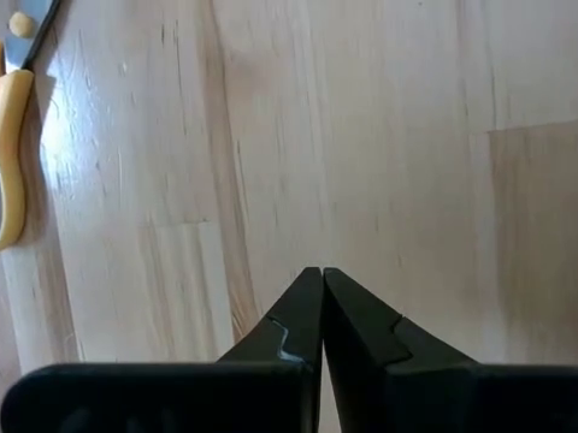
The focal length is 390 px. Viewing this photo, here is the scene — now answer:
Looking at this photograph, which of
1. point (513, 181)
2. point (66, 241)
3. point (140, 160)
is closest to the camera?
point (513, 181)

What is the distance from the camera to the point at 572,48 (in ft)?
0.338

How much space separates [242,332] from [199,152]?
0.235 feet

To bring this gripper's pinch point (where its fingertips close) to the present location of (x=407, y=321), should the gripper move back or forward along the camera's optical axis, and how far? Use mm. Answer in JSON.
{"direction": "back", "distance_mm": 37}

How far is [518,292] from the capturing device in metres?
0.114

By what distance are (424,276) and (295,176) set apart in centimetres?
5.4

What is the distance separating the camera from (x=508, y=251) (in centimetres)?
11.4

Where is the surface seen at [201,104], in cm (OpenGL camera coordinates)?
(-3.3, 4.2, -14.7)

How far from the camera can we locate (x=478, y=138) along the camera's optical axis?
0.114 meters

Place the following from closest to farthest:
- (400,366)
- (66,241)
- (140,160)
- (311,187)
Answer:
(400,366), (311,187), (140,160), (66,241)

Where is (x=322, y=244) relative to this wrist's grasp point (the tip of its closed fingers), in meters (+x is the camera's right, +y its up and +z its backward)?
(0.000, 0.010, -0.026)

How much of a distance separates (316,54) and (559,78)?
7.1 centimetres

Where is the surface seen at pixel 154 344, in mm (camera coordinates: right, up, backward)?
(-58, -56, -168)

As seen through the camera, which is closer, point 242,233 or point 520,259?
point 520,259

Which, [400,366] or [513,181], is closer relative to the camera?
[400,366]

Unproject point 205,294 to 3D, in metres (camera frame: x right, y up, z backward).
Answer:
(-0.033, -0.031, -0.156)

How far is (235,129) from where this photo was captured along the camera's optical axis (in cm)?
14.3

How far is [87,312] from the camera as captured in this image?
0.181m

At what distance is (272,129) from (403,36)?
5.1 centimetres

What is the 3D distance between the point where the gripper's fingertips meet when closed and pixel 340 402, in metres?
0.033

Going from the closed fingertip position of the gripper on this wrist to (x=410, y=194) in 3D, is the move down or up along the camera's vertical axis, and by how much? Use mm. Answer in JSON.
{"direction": "up", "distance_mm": 27}

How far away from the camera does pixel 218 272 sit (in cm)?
15.2

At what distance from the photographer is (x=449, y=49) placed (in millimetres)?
114

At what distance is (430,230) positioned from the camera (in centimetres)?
12.1

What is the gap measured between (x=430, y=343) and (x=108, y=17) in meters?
0.169

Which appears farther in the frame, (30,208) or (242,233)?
(30,208)

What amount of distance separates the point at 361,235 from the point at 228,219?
0.051 m
